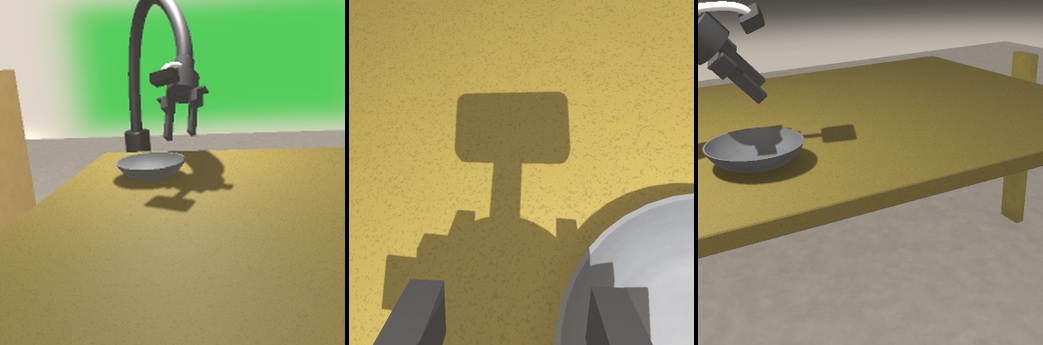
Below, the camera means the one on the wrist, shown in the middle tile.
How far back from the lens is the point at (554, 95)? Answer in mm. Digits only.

263

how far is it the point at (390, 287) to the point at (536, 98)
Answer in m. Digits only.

0.18

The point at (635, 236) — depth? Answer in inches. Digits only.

7

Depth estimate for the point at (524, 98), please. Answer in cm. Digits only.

27

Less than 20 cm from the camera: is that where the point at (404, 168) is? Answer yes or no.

no

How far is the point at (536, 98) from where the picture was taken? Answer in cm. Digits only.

26

